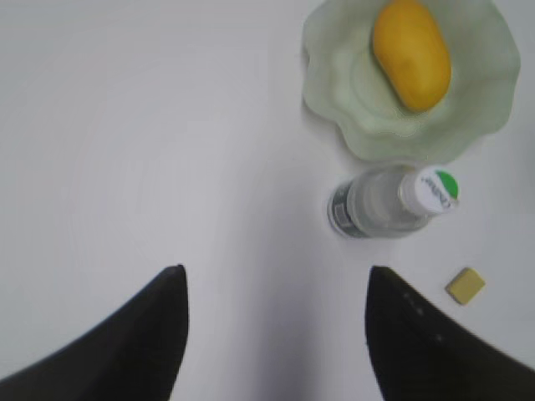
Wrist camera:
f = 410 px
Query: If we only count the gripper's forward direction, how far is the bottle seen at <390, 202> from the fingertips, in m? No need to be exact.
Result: That'd be 0.17 metres.
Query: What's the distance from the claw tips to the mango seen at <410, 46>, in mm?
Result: 351 millimetres, roughly.
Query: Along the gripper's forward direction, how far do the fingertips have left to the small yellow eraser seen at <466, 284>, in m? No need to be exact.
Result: Something like 0.25 metres.
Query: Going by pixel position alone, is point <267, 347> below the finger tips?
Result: Yes.
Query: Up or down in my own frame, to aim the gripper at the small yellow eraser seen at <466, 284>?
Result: Move the gripper down.
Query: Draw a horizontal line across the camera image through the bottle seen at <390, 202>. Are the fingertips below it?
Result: Yes.
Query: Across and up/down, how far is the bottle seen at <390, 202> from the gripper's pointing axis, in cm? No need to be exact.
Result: Shift 8 centimetres to the right and 4 centimetres down.
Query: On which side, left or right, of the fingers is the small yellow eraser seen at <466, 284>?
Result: Right, that's it.
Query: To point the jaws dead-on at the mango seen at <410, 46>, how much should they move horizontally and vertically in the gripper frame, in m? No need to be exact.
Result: In the gripper's frame, pointing the fingers straight at the mango seen at <410, 46> calls for a shift of 0.13 metres to the right and 0.05 metres up.
